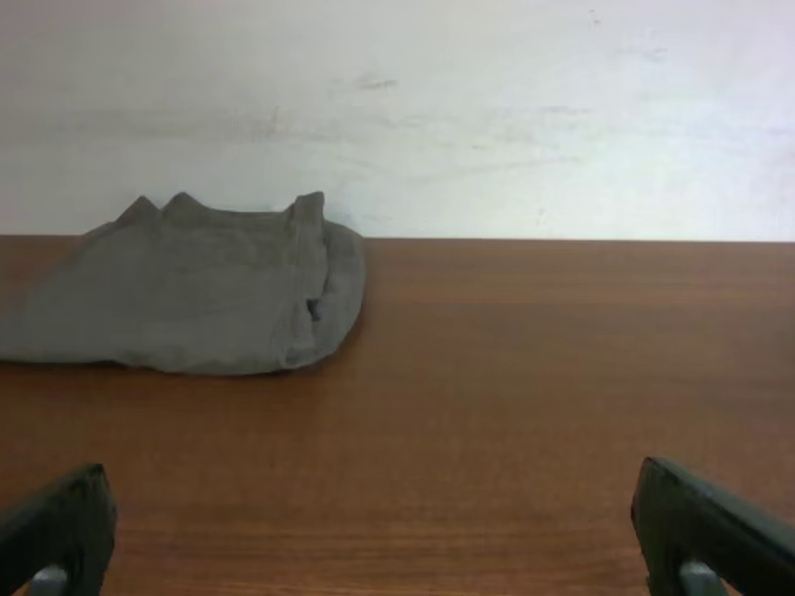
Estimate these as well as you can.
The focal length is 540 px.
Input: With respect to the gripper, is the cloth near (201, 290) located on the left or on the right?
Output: left
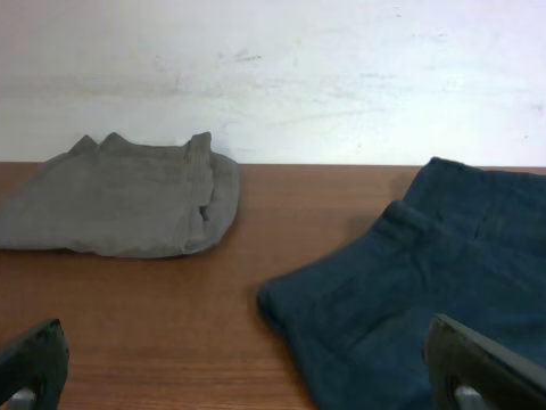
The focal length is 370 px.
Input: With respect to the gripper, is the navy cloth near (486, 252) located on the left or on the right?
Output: right
